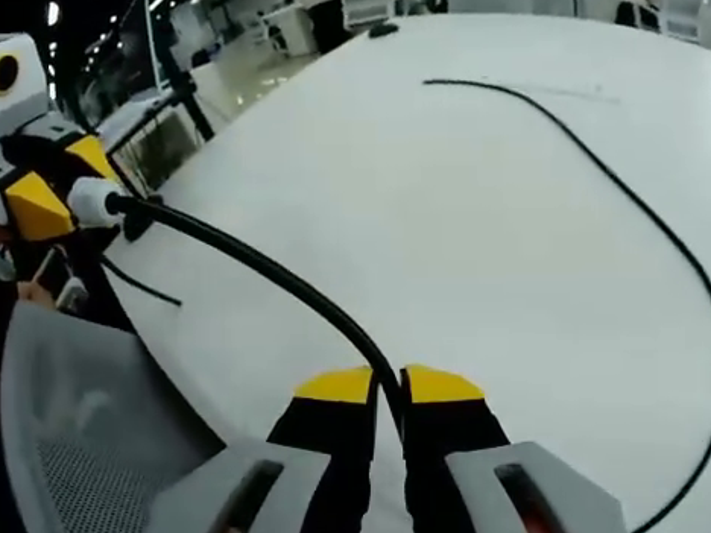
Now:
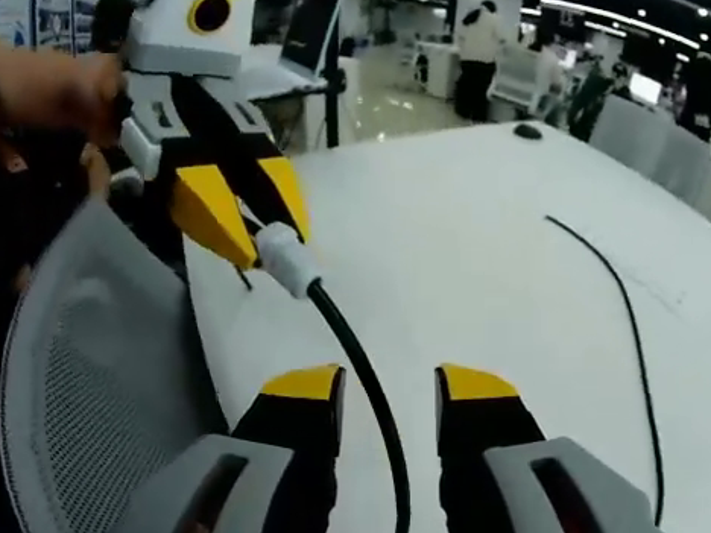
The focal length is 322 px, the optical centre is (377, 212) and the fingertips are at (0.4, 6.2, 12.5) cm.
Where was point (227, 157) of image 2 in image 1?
[43, 162]
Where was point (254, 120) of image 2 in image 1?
[64, 128]
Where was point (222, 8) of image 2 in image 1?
[11, 63]
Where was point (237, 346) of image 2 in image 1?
[192, 357]
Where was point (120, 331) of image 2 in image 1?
[91, 402]
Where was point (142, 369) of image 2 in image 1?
[125, 427]
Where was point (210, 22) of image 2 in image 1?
[7, 80]
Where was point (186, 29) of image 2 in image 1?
out of view
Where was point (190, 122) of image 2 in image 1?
[15, 159]
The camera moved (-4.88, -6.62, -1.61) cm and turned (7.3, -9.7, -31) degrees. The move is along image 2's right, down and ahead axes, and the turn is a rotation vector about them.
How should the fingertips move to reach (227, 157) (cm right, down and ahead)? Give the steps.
Match in image 1: (43, 162)
Lens distortion: too large to triangulate
Estimated depth ≈ 15.4 cm
Right of the camera ≈ -7.9 cm
Down from the camera ≈ -2.9 cm
Offset = (right, down, depth) - fingertips = (-7.9, -2.9, 15.4) - (0.4, 6.2, 12.5) = (-8.3, -9.1, 2.9) cm
Is that point where the fingertips would close? no
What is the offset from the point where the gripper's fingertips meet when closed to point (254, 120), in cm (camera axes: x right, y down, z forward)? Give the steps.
Match in image 1: (64, 128)
Lens distortion: too large to triangulate
Estimated depth ≈ 17.1 cm
Right of the camera ≈ -7.1 cm
Down from the camera ≈ -5.3 cm
Offset = (right, down, depth) - fingertips = (-7.1, -5.3, 17.1) - (0.4, 6.2, 12.5) = (-7.5, -11.5, 4.6) cm
Is that point where the fingertips would close? no
